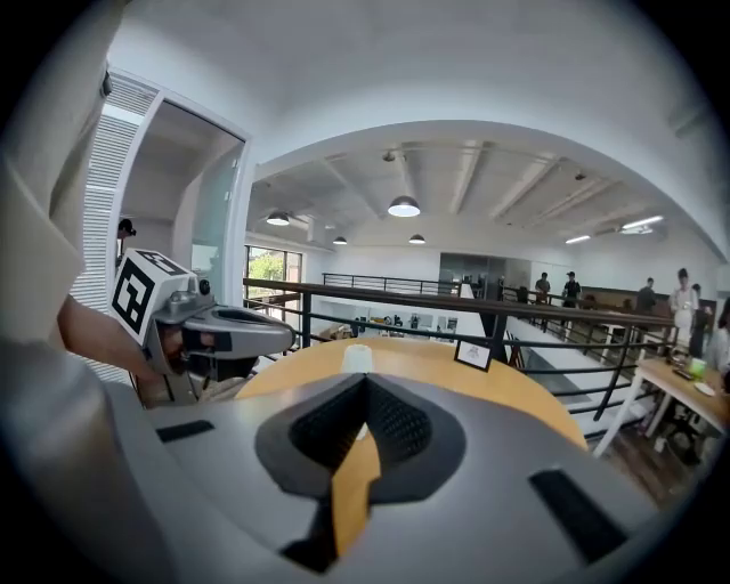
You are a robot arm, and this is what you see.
the vase located at (357, 357) range from camera = 26 cm.
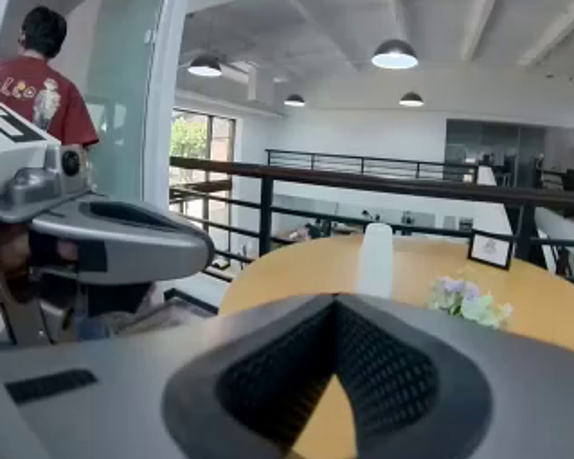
the vase located at (376, 261) range from camera = 45 cm.
